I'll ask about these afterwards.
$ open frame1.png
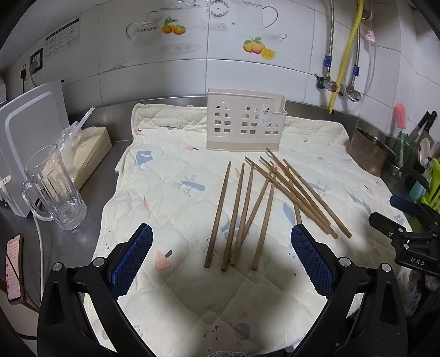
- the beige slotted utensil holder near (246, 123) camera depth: 0.380 meters
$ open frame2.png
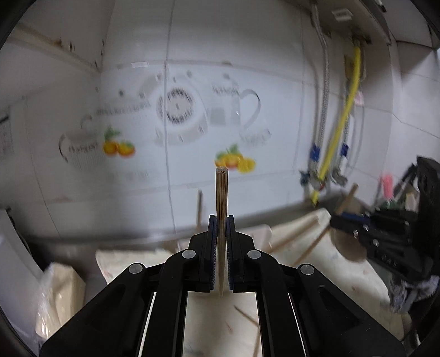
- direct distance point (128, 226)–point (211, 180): 0.222 meters
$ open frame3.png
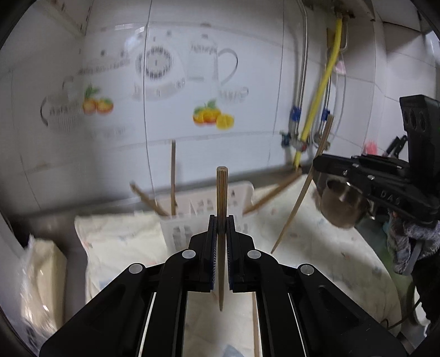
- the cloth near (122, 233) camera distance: 0.331 meters
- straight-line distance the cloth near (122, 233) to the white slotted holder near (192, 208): 0.178 meters
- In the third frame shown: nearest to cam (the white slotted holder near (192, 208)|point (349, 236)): the white slotted holder near (192, 208)
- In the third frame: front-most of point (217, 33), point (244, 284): point (244, 284)
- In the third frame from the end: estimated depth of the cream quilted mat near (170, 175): 0.333 meters
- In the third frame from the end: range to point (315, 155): 0.441 meters
